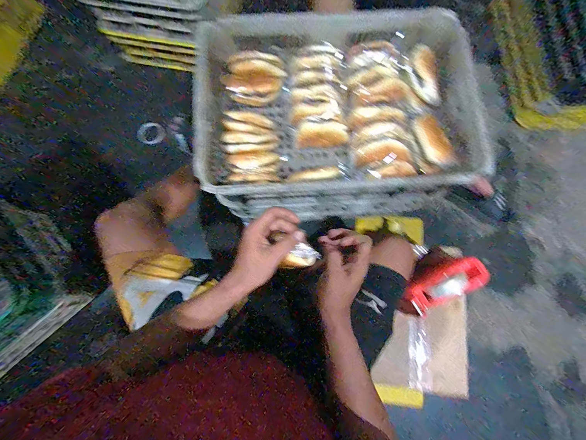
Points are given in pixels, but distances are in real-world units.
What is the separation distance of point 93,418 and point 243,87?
0.682 meters

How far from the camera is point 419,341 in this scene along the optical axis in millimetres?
632

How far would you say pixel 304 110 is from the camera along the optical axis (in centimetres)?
62.2

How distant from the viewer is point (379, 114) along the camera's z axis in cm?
61.4

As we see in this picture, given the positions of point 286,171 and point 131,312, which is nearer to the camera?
point 131,312

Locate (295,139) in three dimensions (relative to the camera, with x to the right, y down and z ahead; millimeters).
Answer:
(7, -205, 629)

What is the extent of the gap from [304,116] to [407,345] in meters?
0.637

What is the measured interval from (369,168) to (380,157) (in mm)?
35

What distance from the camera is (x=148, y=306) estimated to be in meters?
0.490

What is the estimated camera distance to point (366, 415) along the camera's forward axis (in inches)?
13.06

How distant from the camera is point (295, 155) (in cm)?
64.9

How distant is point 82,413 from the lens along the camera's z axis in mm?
324

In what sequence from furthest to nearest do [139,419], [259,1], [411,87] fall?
[411,87], [259,1], [139,419]

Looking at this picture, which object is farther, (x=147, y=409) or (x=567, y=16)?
(x=567, y=16)

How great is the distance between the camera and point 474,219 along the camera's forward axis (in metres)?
0.953

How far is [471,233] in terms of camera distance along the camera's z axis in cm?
95.8

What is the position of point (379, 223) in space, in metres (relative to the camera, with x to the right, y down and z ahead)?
(0.302, 0.009, 0.864)

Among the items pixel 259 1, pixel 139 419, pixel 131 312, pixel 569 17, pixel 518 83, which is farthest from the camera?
pixel 518 83

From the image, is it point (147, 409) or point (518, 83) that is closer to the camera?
point (147, 409)

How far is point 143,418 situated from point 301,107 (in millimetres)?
656

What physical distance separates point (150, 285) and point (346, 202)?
48.8 cm

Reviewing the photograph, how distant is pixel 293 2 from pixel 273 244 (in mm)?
587

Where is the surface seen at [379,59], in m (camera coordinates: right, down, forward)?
(0.221, -0.410, 0.630)
